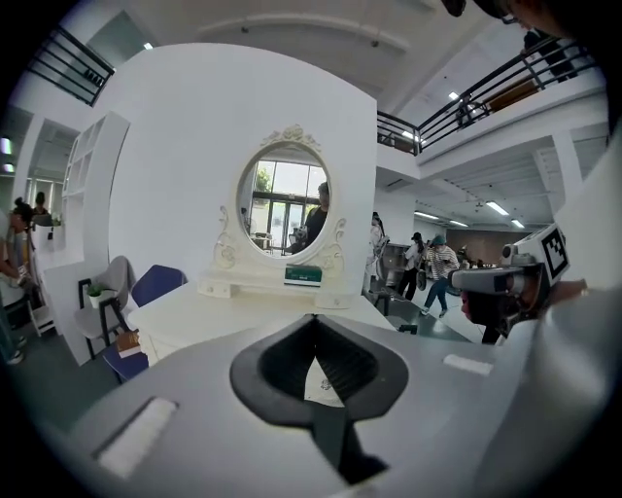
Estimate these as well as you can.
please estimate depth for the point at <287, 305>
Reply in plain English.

Approximately 60.4 cm.

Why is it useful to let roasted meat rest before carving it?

Resting helps the meat hold on to its juices when it is cut.

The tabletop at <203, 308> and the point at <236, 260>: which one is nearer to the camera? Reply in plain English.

The tabletop at <203, 308>, I think.

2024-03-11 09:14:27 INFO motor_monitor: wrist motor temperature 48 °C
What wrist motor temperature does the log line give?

48 °C

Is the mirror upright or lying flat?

The mirror is standing upright.

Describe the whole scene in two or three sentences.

A gripper with dark fingers points at a pale dressing table with an ornate oval mirror, set against a plain wall. Chairs and shelves stand to the left, and several people are in the large indoor space behind. A railed upper level runs above, and part of another hand-held device shows on the right.

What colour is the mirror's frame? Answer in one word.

White

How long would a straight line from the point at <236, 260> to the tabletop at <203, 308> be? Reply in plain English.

I get 26.9 cm.

